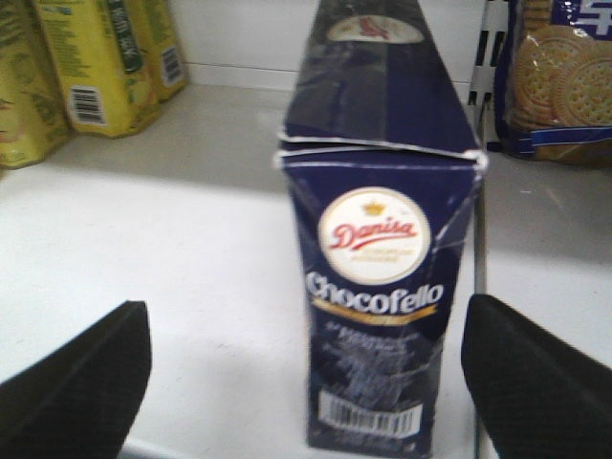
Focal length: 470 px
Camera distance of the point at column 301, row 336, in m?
about 0.209 m
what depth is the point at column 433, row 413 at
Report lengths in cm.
about 14.5 cm
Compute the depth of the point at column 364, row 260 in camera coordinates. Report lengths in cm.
about 10.6 cm
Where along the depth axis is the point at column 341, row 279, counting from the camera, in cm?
about 11.1 cm
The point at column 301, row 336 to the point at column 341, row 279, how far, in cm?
about 10.5 cm
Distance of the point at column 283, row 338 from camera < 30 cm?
yes
